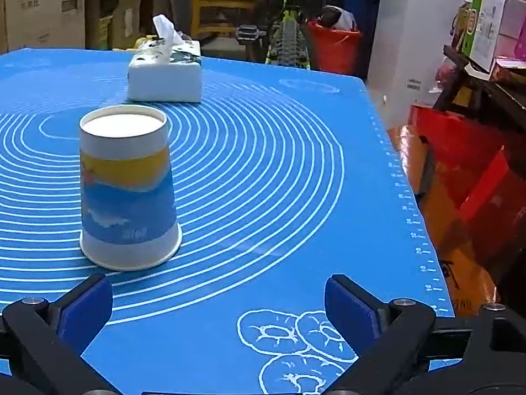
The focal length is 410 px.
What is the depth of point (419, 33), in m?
1.300
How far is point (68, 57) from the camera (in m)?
0.681
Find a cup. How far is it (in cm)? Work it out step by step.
Location: (132, 230)
Edge pixels: (130, 105), (131, 270)
Size in pixels = sqrt((131 - 130)^2 + (270 - 105)^2) = 165 px
Physical size: about 10.1 cm
Distance from the camera = focal length * physical size / size in pixels = 410 * 10.1 / 165 = 25.1 cm
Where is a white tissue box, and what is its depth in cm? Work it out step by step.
Location: (163, 73)
Edge pixels: (128, 69), (201, 71)
Size in pixels = sqrt((201 - 128)^2 + (71 - 69)^2) = 73 px
Physical size: about 8.7 cm
Distance from the camera = focal length * physical size / size in pixels = 410 * 8.7 / 73 = 48.9 cm
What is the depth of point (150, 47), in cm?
51.8
